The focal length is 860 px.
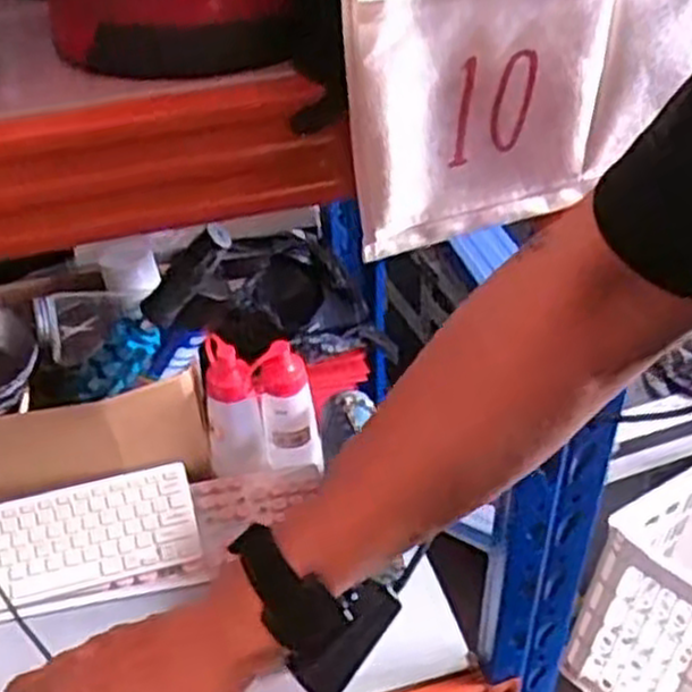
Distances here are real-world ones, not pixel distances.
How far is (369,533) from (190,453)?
0.573 m

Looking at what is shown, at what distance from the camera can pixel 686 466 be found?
1.228m

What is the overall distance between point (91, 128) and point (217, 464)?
638mm

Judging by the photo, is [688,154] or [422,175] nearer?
[688,154]

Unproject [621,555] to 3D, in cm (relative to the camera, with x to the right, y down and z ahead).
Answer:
(34.9, 26.6, 108.9)

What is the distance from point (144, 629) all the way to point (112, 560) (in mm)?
444

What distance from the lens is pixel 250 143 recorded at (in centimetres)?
41.2

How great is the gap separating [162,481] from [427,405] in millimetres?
584

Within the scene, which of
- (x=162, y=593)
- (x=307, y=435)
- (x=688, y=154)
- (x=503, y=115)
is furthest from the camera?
(x=307, y=435)

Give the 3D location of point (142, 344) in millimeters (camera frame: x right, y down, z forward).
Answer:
(-198, -1, 835)

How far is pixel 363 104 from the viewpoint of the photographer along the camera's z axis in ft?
1.284

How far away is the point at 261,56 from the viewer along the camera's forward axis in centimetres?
42.1

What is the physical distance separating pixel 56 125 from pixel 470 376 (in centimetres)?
22.1

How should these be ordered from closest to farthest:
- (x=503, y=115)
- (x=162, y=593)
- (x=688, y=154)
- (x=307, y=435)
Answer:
(x=688, y=154) < (x=503, y=115) < (x=162, y=593) < (x=307, y=435)

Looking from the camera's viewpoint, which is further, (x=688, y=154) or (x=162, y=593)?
(x=162, y=593)

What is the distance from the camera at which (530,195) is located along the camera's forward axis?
0.463m

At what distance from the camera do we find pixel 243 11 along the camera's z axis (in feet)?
1.334

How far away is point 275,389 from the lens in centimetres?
91.2

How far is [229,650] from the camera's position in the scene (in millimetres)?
421

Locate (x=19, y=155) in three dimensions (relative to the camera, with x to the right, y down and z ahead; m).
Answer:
(-0.144, -0.083, 0.383)

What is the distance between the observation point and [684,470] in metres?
1.229

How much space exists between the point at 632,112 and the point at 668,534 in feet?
3.229

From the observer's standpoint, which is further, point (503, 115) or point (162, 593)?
point (162, 593)
